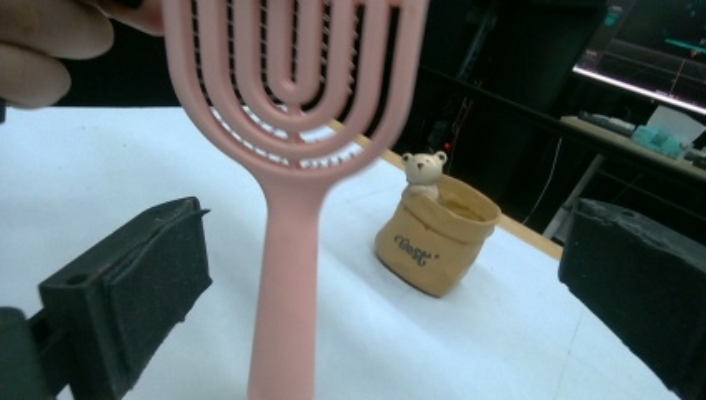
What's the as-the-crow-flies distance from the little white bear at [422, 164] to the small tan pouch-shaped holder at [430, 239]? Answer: 57 millimetres
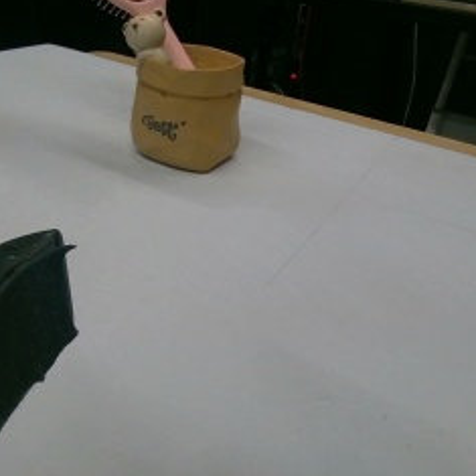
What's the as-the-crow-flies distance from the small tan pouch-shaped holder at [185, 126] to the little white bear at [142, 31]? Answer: 67 millimetres
